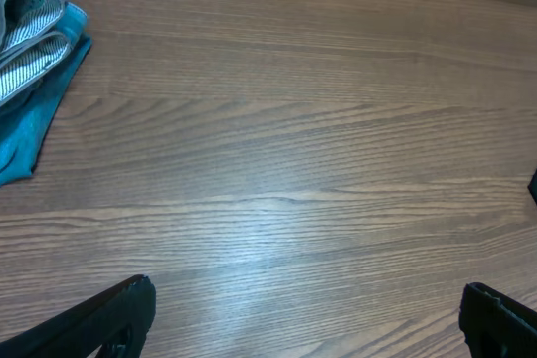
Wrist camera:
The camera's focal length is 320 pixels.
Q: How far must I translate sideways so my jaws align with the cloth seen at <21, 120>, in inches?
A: 10.2 in left, roughly.
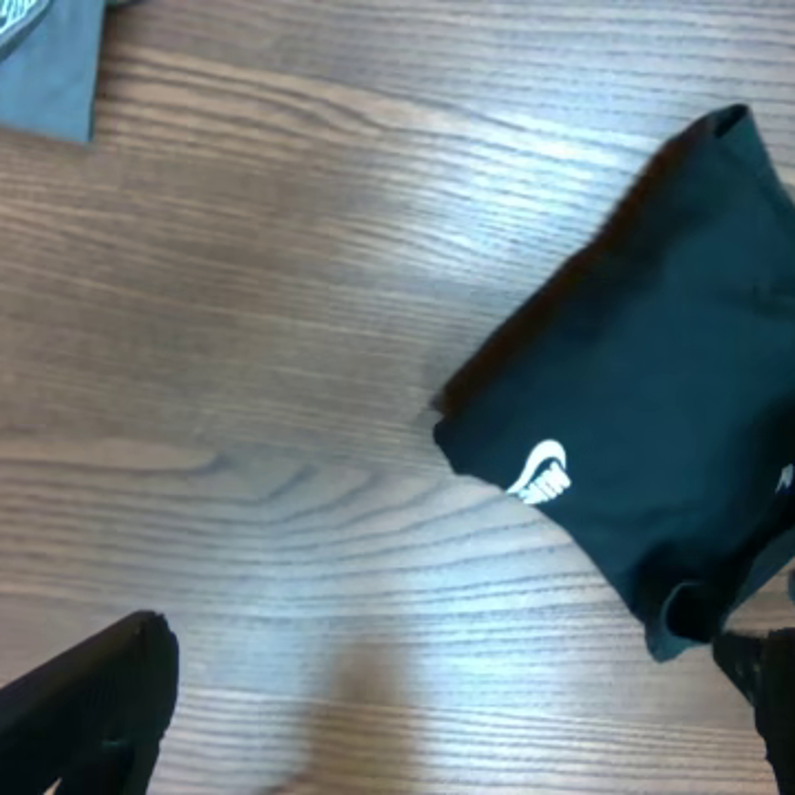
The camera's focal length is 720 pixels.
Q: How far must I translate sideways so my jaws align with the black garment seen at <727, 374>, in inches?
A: 4.5 in right, roughly.
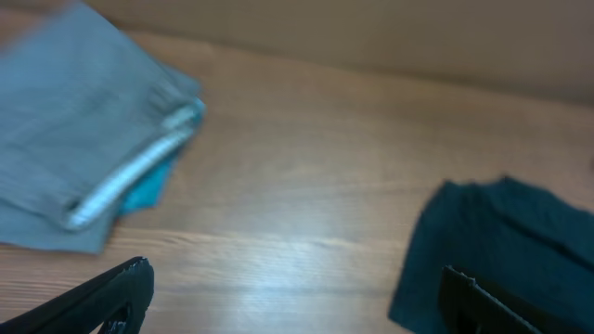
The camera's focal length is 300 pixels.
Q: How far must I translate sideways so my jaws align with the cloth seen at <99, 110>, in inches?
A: 10.2 in left, roughly.
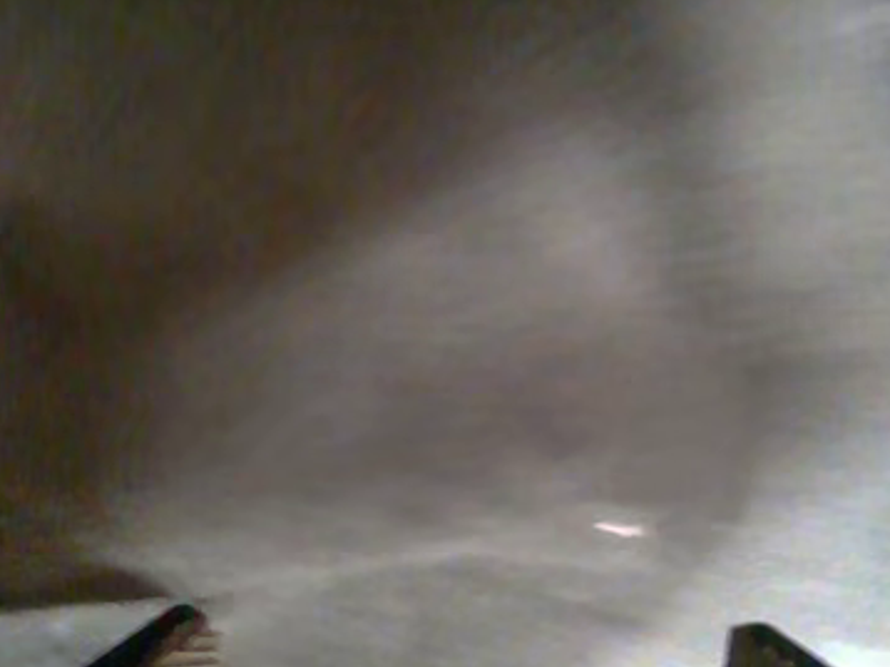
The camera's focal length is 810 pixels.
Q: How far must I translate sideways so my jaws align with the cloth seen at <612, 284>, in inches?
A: 0.7 in right, roughly.
